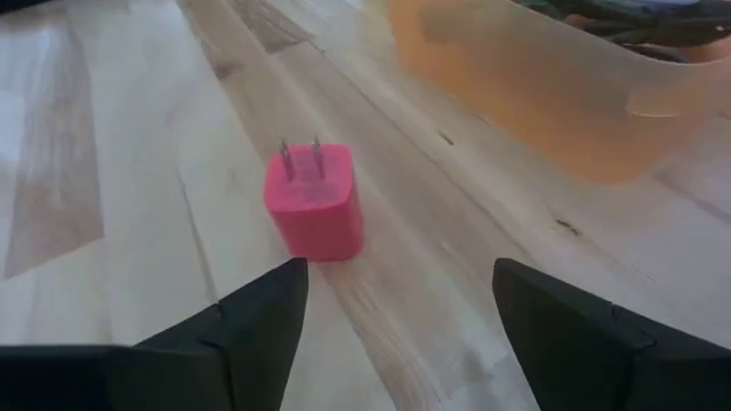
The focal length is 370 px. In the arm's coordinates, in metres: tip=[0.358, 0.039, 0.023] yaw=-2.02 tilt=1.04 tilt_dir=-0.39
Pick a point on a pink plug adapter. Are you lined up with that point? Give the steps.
Pink plug adapter: at (311, 194)
Spot straight below the gripper: (406, 328)
Gap right in the image ≈ -0.032 m
Gap up in the image ≈ 0.037 m
Image right, in the arm's axes = (cos(yaw), sin(yaw)) = (cos(-2.02), sin(-2.02)) = (-0.434, -0.901)
Image up, in the arm's axes = (-sin(yaw), cos(yaw)) = (0.901, -0.434)
Move = gap right * image right + gap up * image up = -0.032 * (-0.434, -0.901) + 0.037 * (0.901, -0.434) = (0.047, 0.013) m
New position = tip + move = (0.358, 0.039) + (0.047, 0.013) = (0.405, 0.052) m
Length of the move = sqrt(0.047^2 + 0.013^2) = 0.049 m
Lined up (within 0.02 m)? 0.049 >= 0.02, so no
